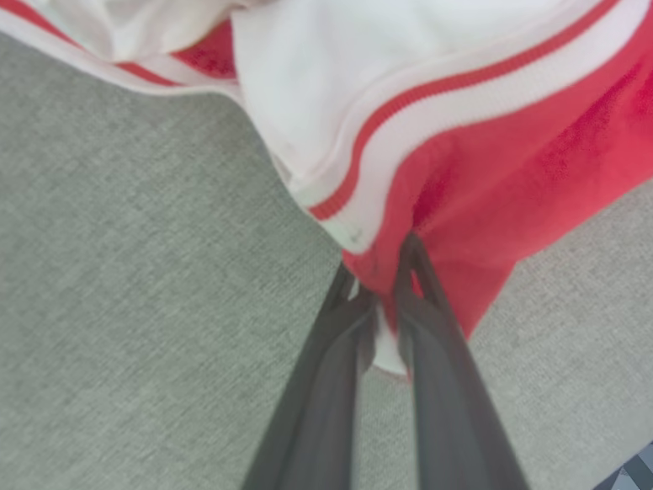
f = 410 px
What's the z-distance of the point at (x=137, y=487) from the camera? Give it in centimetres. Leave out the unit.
15.4
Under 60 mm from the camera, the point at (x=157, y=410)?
No.
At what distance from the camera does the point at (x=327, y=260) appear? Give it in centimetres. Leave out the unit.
12.5
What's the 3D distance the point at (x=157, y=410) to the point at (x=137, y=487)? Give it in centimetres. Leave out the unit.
3.3
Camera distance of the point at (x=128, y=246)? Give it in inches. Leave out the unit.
5.0
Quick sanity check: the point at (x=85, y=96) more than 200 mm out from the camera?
No.
